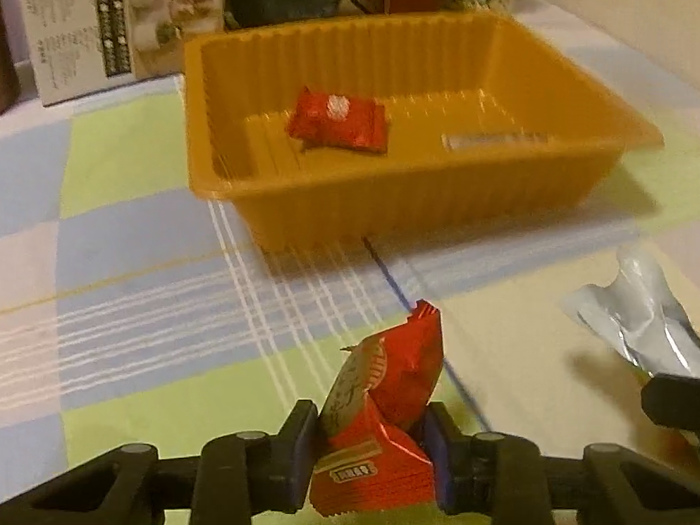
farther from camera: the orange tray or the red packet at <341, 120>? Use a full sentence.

Of the orange tray and the red packet at <341, 120>, the one sitting further away is the orange tray.

